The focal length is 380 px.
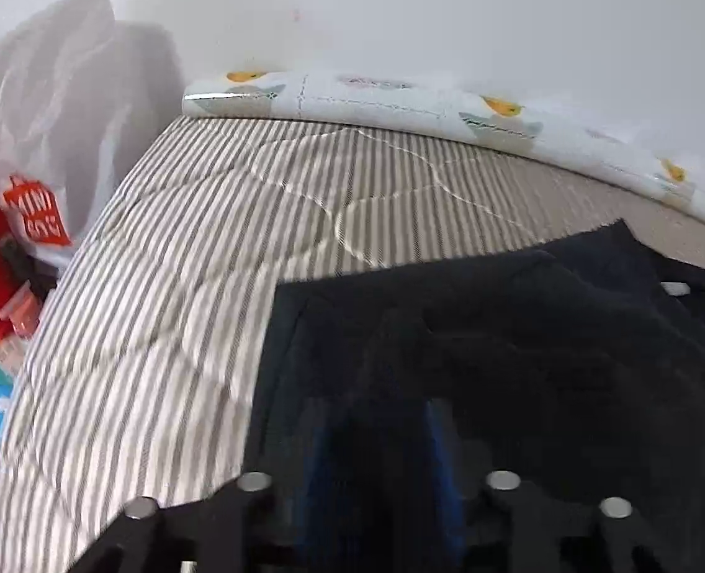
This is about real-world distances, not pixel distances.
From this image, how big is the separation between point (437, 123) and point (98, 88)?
0.32m

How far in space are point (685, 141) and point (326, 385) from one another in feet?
1.70

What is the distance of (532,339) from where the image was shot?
0.17 metres

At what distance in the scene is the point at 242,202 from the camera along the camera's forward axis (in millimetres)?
247

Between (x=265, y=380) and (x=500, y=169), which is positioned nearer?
(x=265, y=380)

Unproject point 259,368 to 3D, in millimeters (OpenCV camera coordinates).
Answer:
(-40, 35, 159)

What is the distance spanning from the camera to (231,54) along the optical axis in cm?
32.2

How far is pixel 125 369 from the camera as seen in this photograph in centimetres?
16.5

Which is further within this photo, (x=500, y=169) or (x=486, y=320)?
(x=500, y=169)

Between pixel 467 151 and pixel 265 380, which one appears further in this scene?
pixel 467 151

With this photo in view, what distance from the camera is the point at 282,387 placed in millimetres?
149

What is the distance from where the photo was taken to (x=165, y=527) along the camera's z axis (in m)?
0.07

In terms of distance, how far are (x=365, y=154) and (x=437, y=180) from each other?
6.2cm

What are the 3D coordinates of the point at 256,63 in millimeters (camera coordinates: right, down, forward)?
(-98, -224, 330)

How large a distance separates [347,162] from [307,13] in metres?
0.17

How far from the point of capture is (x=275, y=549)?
61 mm

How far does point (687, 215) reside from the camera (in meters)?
0.33

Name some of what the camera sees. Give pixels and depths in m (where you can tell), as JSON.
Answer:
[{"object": "black knitted sweater", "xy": [570, 353], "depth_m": 0.163}, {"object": "white plastic bag", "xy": [48, 117]}]
